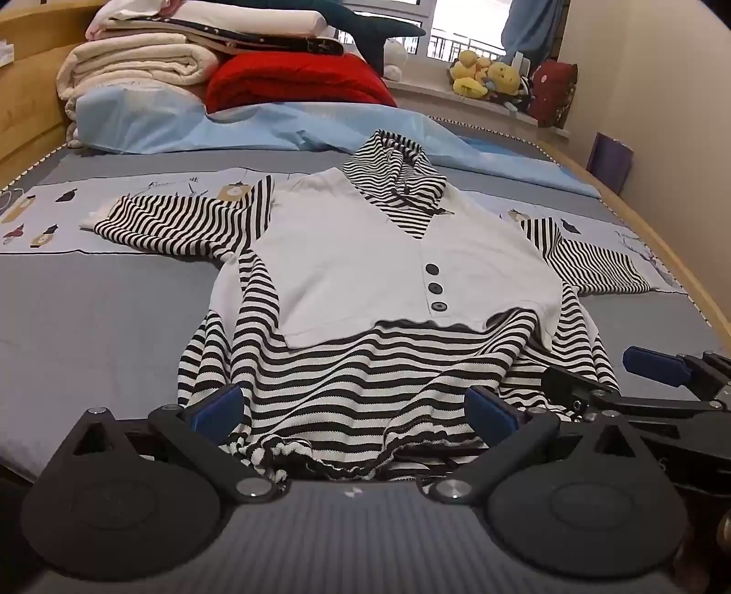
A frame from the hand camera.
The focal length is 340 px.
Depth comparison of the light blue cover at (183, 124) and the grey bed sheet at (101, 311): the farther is the light blue cover.
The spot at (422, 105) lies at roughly 126.1 cm from the camera.
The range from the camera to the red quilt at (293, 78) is 74.9 cm.
